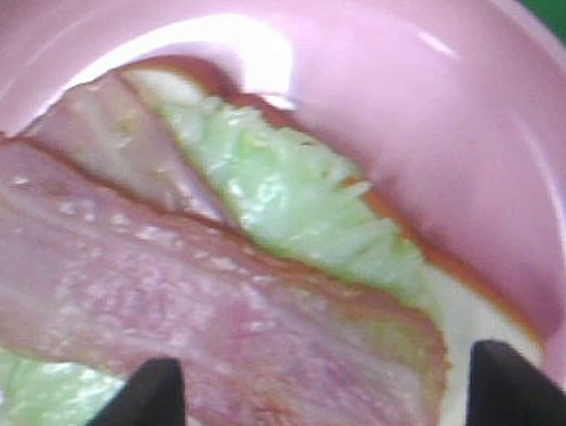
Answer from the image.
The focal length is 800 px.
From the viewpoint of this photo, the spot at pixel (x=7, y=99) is 21 cm away.
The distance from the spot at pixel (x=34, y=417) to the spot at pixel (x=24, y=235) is 5 cm.
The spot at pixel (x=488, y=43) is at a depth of 18 cm.
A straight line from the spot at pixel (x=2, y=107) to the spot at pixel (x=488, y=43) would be 12 cm long.
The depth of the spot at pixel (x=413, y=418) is 18 cm.
